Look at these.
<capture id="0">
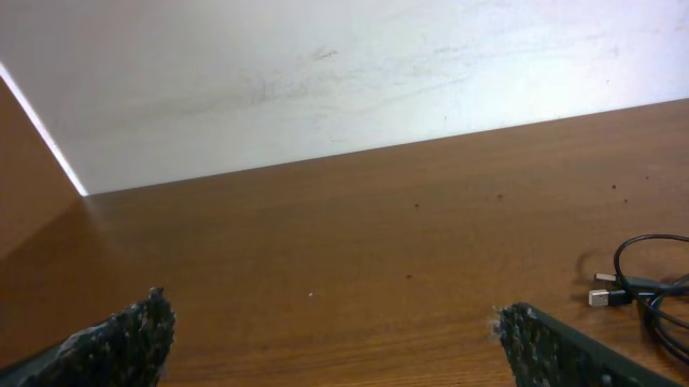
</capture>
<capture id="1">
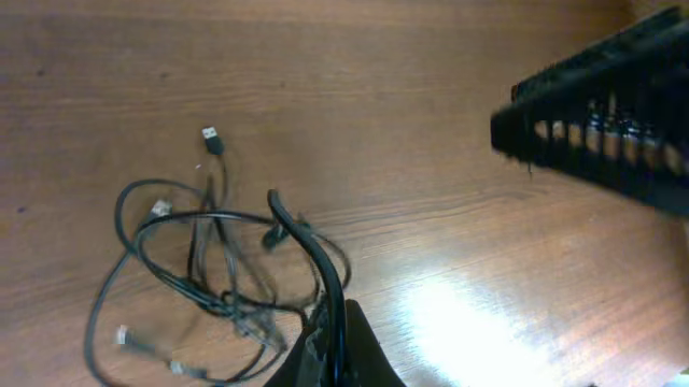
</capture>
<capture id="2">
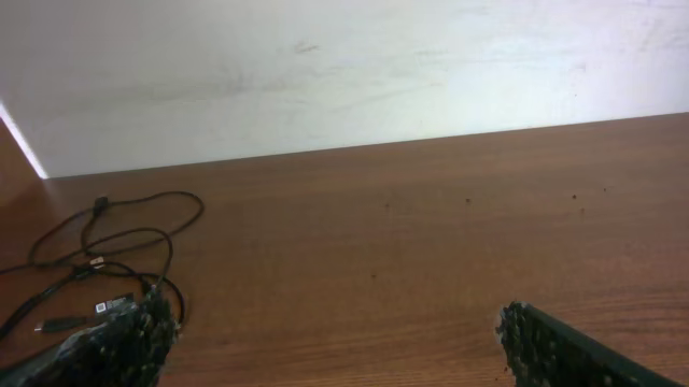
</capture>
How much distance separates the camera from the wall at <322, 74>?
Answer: ~567 mm
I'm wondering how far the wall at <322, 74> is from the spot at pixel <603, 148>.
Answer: ~448 mm
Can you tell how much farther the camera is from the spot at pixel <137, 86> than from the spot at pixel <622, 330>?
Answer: ~304 mm
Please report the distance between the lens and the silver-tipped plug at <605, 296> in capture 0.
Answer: ~277 mm
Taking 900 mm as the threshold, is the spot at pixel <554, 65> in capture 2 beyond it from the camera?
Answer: no
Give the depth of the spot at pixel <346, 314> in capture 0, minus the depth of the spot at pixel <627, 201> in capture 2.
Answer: -92 mm
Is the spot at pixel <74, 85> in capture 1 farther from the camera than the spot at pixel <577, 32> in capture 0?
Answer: no
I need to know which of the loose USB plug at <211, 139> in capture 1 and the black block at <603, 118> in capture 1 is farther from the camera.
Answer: the loose USB plug
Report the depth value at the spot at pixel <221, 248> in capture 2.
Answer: ~406 mm
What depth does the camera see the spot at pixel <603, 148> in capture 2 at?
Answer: ~524 mm
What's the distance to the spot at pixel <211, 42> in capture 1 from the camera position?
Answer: ~383 mm
